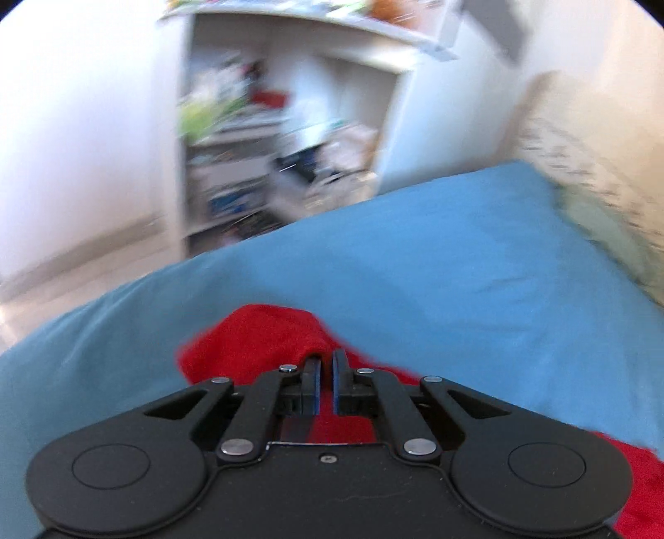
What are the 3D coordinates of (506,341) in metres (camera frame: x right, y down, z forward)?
(0.204, 0.059, 0.314)

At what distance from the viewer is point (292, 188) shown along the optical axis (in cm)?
85.8

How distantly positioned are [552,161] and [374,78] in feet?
3.051

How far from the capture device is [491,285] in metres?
0.378

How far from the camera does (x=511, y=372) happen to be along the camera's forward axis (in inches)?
11.09

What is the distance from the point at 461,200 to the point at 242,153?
58.0cm

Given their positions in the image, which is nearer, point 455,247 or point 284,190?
point 455,247

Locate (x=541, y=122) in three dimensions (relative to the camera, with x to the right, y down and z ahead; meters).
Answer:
(0.956, -0.768, 0.997)

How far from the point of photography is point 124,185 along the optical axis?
715mm

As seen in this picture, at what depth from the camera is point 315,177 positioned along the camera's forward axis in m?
0.805

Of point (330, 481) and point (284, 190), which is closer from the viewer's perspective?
point (330, 481)

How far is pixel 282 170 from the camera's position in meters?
0.853

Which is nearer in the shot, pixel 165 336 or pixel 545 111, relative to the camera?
pixel 165 336

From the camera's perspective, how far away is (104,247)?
769mm

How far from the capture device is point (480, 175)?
2.317 feet

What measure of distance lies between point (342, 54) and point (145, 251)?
2.653ft

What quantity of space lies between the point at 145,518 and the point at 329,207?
32.40 inches
